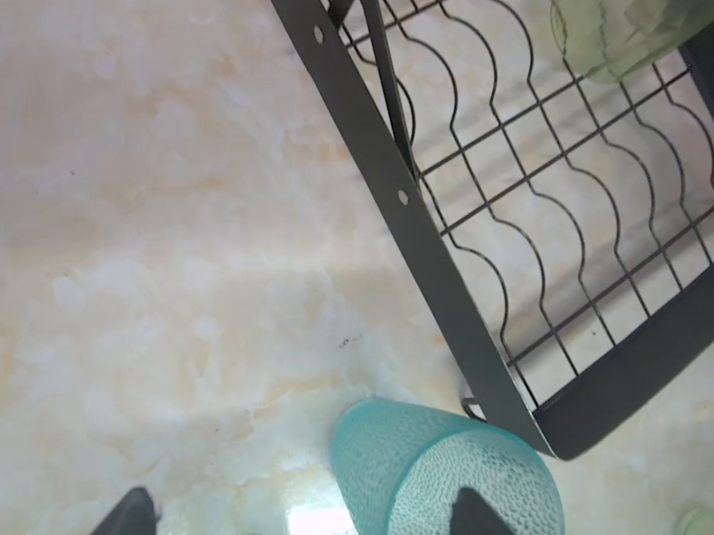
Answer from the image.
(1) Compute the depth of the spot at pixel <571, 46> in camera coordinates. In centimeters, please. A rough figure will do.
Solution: approximately 33 centimeters
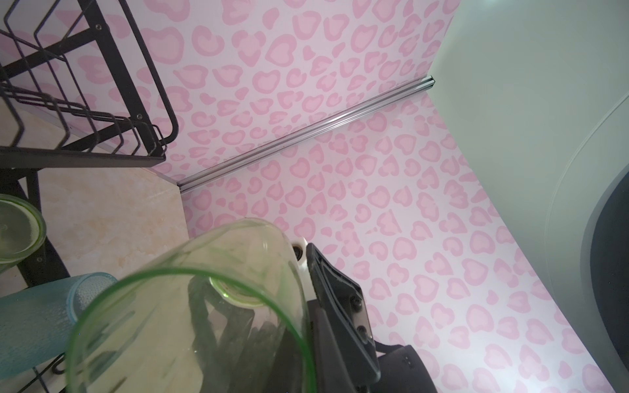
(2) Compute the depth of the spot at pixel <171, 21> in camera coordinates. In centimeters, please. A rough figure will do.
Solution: approximately 37 centimeters
